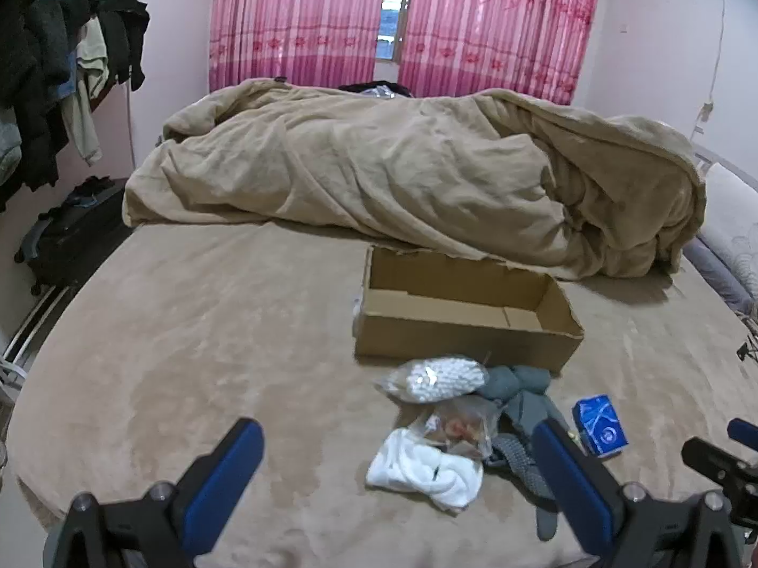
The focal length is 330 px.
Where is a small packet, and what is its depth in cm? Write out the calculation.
Pixel: (432, 380)
Edge pixels: (429, 359), (434, 402)
Size in the image = sqrt((434 - 429)^2 + (402 - 359)^2) = 43 px
Actual size ≈ 3.6 cm
Depth = focal length * actual size / size in the image = 330 * 3.6 / 43 = 27.6 cm
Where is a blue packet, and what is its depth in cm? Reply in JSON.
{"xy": [595, 416], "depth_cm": 31.8}
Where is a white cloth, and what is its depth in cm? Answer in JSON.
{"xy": [405, 464], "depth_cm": 24.9}
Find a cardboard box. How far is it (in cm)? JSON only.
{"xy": [426, 303], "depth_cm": 42.5}
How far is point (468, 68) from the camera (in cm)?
193.7
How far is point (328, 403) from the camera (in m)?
0.306
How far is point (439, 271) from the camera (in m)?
0.410
